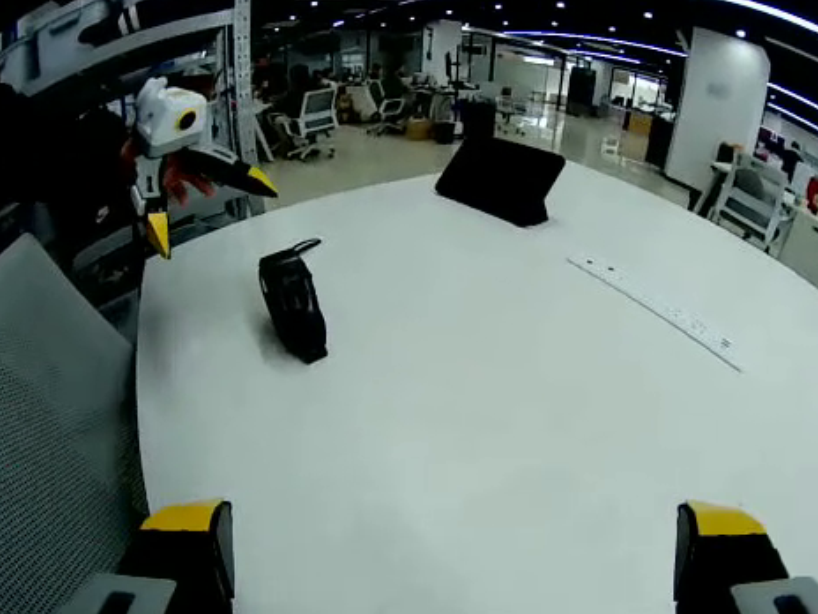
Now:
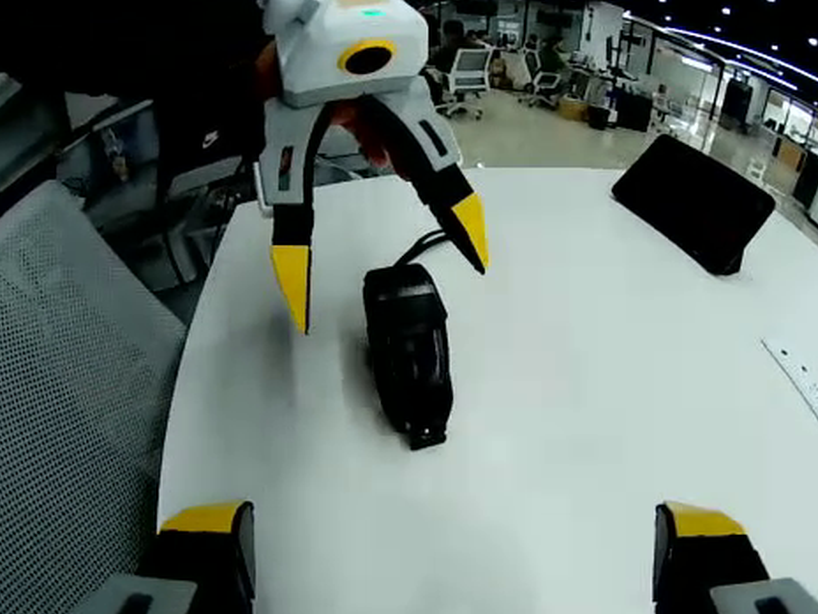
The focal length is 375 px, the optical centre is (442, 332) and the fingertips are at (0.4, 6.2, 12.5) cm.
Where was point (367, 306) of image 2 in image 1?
[262, 278]
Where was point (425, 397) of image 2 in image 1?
[308, 323]
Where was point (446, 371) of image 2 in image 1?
[317, 307]
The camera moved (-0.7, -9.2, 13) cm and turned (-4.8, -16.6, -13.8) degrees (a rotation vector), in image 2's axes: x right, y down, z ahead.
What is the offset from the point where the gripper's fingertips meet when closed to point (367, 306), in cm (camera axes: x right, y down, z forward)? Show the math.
Match in image 1: (262, 278)
Lens distortion: too large to triangulate
Depth by eye ≈ 21.5 cm
Right of the camera = (x - centre x) × depth / focal length = (367 - 442) × 21.5 / 375 = -4.3 cm
Down from the camera = (y - centre y) × depth / focal length = (306 - 332) × 21.5 / 375 = -1.5 cm
Offset = (right, down, depth) - fingertips = (-4.3, -1.5, 21.5) - (0.4, 6.2, 12.5) = (-4.7, -7.7, 9.0) cm
Between the fingers? no
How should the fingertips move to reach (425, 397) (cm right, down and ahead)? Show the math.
Match in image 1: (308, 323)
Lens distortion: small
Without the rotation = (308, 323) rotated by (4.8, 16.6, 13.8) degrees = (430, 275)
Shift in y = 275 - 397 = -122 px
Pixels from centre = 275 - 332 = -57 px
Depth = (focal length × move down - pixels from centre × move ahead) / shift = (375 × (-9.2) - (-57) × 13) / (-122) = (-3450 - (-741)) / (-122) = -2709 / (-122) = 22.2 cm
Right of the camera = (x - centre x) × depth / focal length = (425 - 442) × 22.2 / 375 = -1.0 cm
Down from the camera = (y - centre y) × depth / focal length = (397 - 332) × 22.2 / 375 = 3.8 cm
Offset = (right, down, depth) - fingertips = (-1.0, 3.8, 22.2) - (0.4, 6.2, 12.5) = (-1.4, -2.4, 9.7) cm
Between the fingers? no
